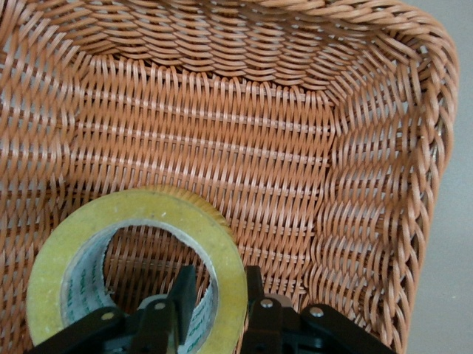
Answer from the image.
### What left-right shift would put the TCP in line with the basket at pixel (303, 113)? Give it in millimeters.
For the basket at pixel (303, 113): 56 millimeters to the right.

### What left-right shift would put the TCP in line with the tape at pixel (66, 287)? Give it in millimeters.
For the tape at pixel (66, 287): 76 millimeters to the left.

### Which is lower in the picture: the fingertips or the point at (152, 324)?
The point at (152, 324) is lower in the picture.

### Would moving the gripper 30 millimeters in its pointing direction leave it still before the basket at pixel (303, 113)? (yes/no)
Yes.

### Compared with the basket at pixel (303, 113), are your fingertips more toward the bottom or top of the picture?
The fingertips are closer to the bottom edge than the basket at pixel (303, 113).

